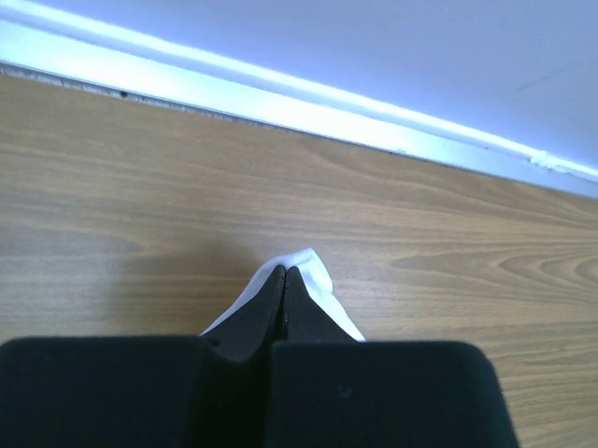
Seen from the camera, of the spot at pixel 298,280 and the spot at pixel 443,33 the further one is the spot at pixel 443,33.
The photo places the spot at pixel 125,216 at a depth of 175 millimeters.
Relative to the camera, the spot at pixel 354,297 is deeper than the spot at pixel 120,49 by 44 millimeters.
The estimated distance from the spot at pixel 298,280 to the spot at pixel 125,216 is 99 millimeters.
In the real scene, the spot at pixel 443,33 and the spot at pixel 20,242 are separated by 208 millimeters, point to point.
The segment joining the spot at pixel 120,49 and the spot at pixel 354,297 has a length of 182 millimeters.
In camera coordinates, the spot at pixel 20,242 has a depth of 158 millimeters.
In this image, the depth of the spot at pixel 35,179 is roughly 162 millimeters.
